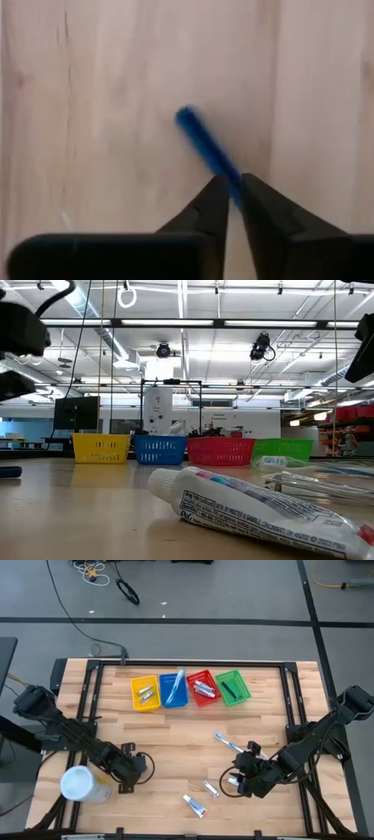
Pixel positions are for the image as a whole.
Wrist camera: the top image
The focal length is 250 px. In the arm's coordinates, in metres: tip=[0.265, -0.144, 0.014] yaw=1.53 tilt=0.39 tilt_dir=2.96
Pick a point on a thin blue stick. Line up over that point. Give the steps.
Thin blue stick: pixel (204, 141)
Going straight down, the gripper lands at: (229, 180)
Offset right in the picture ~ -0.014 m
Offset up in the picture ~ 0.020 m
Picture right, in the arm's axes = (cos(yaw), sin(yaw)) = (cos(1.53), sin(1.53)) = (0.041, 0.999)
Picture up, in the arm's axes = (-sin(yaw), cos(yaw)) = (-0.999, 0.041)
Move = offset right * picture right + offset up * picture up = -0.014 * (0.041, 0.999) + 0.020 * (-0.999, 0.041) = (-0.021, -0.013) m
Target = tip + move = (0.265, -0.144) + (-0.021, -0.013) = (0.244, -0.157) m
Length of the move = sqrt((-0.021)**2 + (-0.013)**2) = 0.025 m
Already lined up (within 0.02 m)? 0.025 >= 0.02, so no
